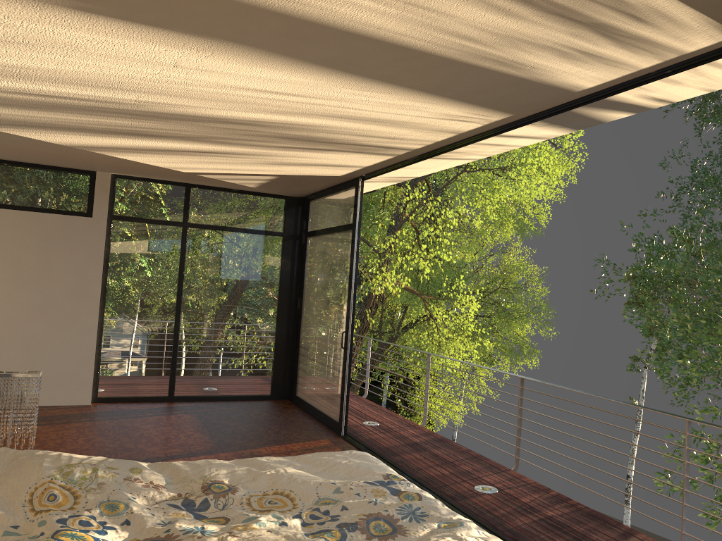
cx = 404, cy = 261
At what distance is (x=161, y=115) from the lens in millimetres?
2958

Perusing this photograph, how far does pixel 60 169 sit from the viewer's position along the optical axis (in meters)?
6.55

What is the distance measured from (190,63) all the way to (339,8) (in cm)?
70

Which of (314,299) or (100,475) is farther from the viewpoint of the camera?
(314,299)

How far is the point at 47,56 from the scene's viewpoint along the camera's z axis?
6.66ft

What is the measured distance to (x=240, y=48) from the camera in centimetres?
208

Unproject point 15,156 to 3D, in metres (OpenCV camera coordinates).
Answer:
(-3.30, -0.89, 5.30)

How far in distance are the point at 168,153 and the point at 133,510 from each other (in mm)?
2485

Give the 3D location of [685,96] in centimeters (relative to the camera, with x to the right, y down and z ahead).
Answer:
(157, -92, 348)

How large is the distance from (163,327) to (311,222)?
2.04 m

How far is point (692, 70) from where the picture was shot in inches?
112

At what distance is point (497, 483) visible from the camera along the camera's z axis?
4736 mm

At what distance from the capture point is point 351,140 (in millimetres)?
3997

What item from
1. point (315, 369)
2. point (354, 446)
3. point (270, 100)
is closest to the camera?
point (270, 100)

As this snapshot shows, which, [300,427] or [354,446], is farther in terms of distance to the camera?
[300,427]

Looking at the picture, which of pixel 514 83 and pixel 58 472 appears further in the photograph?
pixel 514 83

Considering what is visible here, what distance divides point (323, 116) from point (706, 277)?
19.7ft

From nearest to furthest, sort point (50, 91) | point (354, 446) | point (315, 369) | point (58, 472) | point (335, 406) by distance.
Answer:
point (58, 472)
point (50, 91)
point (354, 446)
point (335, 406)
point (315, 369)

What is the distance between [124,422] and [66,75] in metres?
4.53

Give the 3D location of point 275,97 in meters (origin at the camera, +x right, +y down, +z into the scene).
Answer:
(-0.57, -0.73, 2.77)

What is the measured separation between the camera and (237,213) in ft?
24.2

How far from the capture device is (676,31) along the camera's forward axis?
88.4 inches

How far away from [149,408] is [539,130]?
4987mm
